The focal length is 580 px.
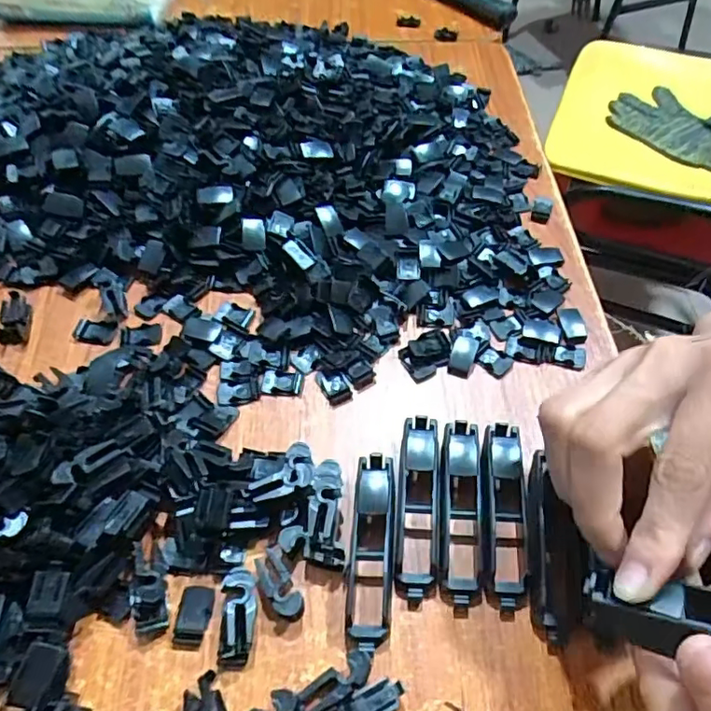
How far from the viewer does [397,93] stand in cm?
40.1

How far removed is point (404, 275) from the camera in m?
0.319

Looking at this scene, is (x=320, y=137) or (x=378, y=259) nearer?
(x=378, y=259)

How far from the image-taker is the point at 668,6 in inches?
59.96

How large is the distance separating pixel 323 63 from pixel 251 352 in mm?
226

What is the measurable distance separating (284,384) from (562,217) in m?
0.202

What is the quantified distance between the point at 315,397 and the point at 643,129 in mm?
719

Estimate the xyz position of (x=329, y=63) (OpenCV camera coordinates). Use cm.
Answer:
(-1.7, -20.4, 40.2)

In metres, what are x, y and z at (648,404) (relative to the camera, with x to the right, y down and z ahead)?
(0.096, 0.016, 0.181)

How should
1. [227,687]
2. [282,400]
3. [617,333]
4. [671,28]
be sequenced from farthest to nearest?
[671,28], [617,333], [282,400], [227,687]

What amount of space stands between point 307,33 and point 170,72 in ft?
0.455

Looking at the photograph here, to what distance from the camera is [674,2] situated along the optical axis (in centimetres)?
150.4

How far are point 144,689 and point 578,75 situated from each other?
0.893 m

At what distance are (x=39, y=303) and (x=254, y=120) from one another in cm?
16.1

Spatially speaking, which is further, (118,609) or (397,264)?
(397,264)

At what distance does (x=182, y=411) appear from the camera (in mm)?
283

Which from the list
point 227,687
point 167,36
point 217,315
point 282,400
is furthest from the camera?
point 167,36

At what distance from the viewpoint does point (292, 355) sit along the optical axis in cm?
29.9

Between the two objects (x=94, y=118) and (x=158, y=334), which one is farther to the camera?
(x=94, y=118)

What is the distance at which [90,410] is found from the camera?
27.8cm

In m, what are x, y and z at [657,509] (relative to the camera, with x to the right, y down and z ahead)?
(0.094, 0.048, 0.172)

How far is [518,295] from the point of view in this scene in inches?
12.35

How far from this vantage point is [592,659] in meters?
0.212
